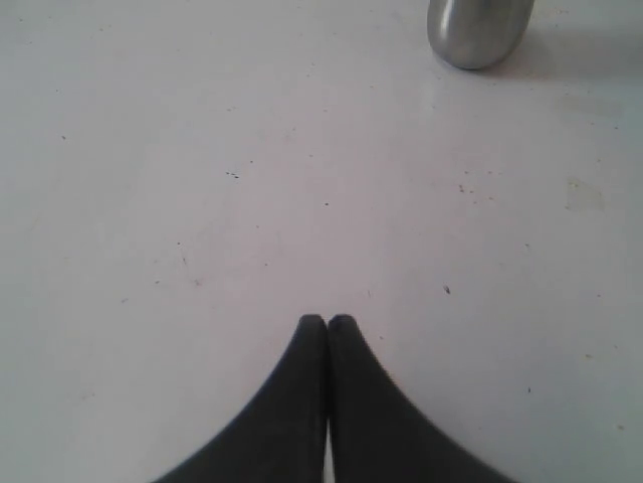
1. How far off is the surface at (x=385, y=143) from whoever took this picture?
Estimated at 34.5 centimeters.
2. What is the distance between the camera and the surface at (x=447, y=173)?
Roughly 32.7 centimeters from the viewpoint.
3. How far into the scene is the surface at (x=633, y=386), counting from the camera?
Looks like 23.8 centimeters.
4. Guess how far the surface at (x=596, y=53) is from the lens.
About 42.4 centimeters from the camera.
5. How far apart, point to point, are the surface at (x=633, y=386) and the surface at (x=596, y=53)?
That's roughly 30.0 centimeters.
